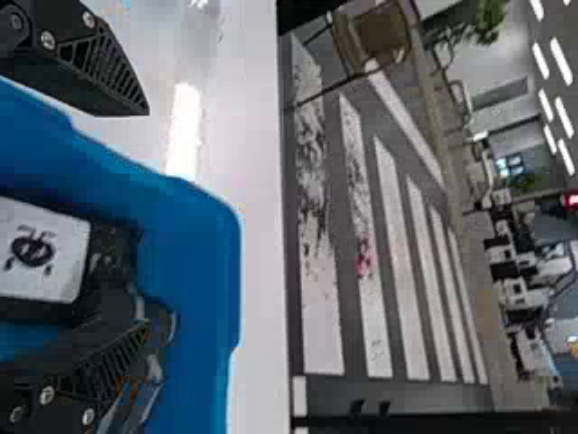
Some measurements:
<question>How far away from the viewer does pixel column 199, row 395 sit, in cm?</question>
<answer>29.7 cm</answer>
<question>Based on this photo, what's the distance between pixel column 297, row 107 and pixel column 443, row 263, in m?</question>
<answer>3.194 m</answer>
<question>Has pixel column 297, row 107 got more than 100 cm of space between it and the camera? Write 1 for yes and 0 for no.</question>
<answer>1</answer>
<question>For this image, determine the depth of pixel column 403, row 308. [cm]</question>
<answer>320.8 cm</answer>
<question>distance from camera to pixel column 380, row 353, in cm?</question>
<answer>259.0 cm</answer>
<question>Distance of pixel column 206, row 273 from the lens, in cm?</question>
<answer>33.5 cm</answer>
